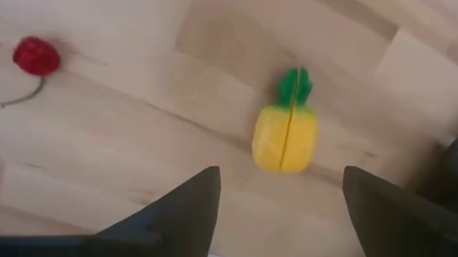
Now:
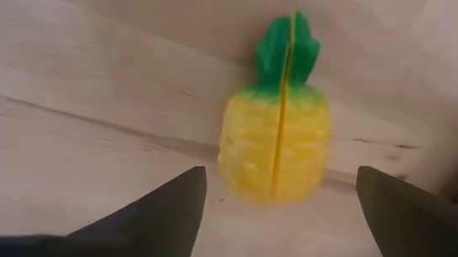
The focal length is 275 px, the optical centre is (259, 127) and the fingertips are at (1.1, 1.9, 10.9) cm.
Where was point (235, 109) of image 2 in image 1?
[265, 113]
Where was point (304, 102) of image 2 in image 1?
[303, 112]
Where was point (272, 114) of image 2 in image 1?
[284, 118]
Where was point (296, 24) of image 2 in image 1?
[300, 73]
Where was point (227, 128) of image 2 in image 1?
[259, 125]
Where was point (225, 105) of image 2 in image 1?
[258, 113]
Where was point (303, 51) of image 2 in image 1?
[304, 86]
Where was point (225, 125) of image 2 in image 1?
[257, 124]
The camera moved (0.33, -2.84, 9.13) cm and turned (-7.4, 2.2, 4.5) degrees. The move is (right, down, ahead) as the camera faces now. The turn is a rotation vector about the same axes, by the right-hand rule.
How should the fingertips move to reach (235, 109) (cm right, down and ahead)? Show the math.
In image 1: (265, 113)
Lens distortion: small
Corrected for the turn = (265, 113) rotated by (7.4, -2.2, -4.5) degrees = (252, 77)
Parallax in y = 77 − 109 = -32 px
Pixels from centre = 77 − 127 = -50 px
Depth = (focal length × move down − pixels from centre × move ahead) / parallax = (275 × (-2.84) − (-50) × 9.13) / (-32) = (-781 − (-456.5)) / (-32) = -324.5 / (-32) = 10.1 cm
Right of the camera = (x − centre x) × depth / focal length = (235 − 259) × 10.1 / 275 = -0.9 cm
Down from the camera = (y − centre y) × depth / focal length = (109 − 127) × 10.1 / 275 = -0.7 cm
From the fingertips = (right, down, depth) − fingertips = (-0.9, -0.7, 10.1) − (1.1, 1.9, 10.9) = (-2.0, -2.6, -0.8) cm
If I closed now, would that point be between the fingertips? no
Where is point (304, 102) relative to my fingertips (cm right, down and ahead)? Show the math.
In image 1: (303, 112)
Lens distortion: small
Corrected for the turn = (303, 112) rotated by (7.4, -2.2, -4.5) degrees = (290, 73)
Parallax in y = 73 − 102 = -29 px
Pixels from centre = 73 − 127 = -54 px
Depth = (focal length × move down − pixels from centre × move ahead) / parallax = (275 × (-2.84) − (-54) × 9.13) / (-29) = (-781 − (-493.02)) / (-29) = -287.98 / (-29) = 9.9 cm
Right of the camera = (x − centre x) × depth / focal length = (304 − 259) × 9.9 / 275 = 1.6 cm
Down from the camera = (y − centre y) × depth / focal length = (102 − 127) × 9.9 / 275 = -0.9 cm
From the fingertips = (right, down, depth) − fingertips = (1.6, -0.9, 9.9) − (1.1, 1.9, 10.9) = (0.5, -2.8, -1.0) cm
If I closed now, would that point be between the fingertips? no
